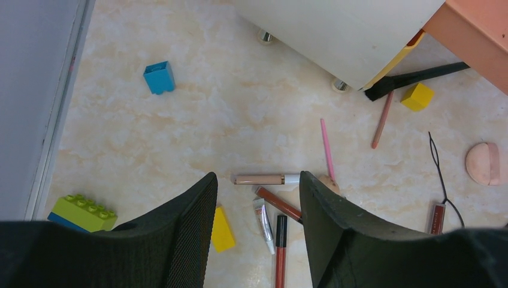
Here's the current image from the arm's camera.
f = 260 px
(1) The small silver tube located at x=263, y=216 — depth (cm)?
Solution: About 33.1 cm.
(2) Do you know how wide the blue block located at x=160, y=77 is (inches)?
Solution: About 1.4 in.
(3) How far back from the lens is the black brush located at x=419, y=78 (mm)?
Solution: About 359 mm.
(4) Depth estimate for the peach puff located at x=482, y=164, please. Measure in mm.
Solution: About 343 mm.
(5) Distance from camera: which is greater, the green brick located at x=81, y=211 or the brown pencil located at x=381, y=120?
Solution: The brown pencil.
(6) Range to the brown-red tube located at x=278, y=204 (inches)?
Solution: About 13.1 in.
